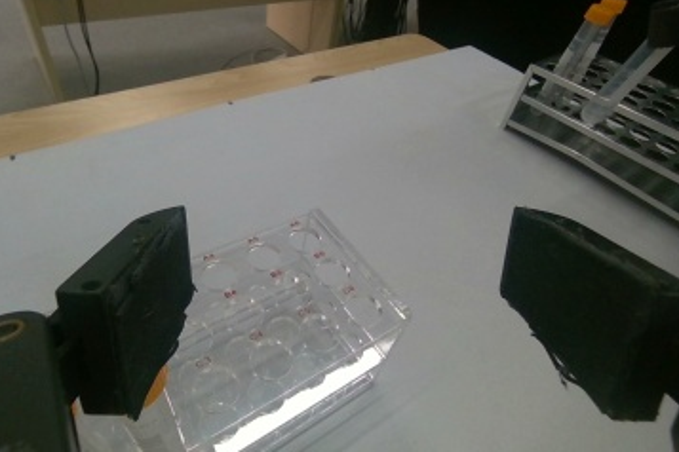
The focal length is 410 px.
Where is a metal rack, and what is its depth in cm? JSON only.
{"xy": [643, 149], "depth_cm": 36.7}
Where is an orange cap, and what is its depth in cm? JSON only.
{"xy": [600, 16], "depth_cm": 37.1}
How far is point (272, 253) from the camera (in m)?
0.206
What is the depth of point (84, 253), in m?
0.278
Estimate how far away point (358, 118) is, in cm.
43.5
